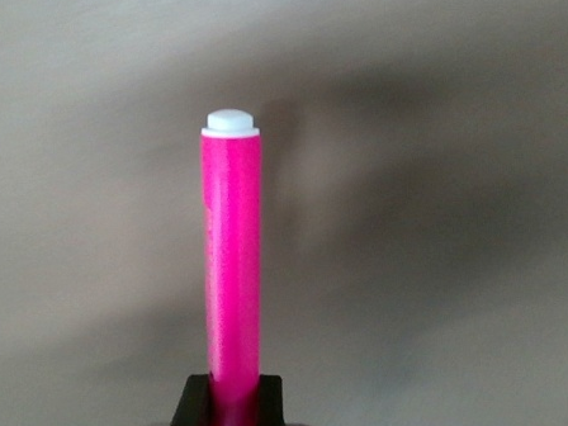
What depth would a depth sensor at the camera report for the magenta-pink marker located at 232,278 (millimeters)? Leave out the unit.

128

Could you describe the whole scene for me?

A bright pink, marker-like cylinder with a white end stands upright in the view, held at the bottom between two dark gripper fingers. Behind it is a plain, blurry grey-brown surface with soft shadows across it.

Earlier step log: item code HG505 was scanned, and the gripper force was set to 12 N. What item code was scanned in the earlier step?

HG505

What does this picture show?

It shows a bright pink marker-like object with a white end, held between dark gripper jaws against a plain greyish background.

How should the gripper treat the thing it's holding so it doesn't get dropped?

Keep a steady, gentle grip on its sides and move it slowly.

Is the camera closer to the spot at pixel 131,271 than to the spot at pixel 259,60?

No

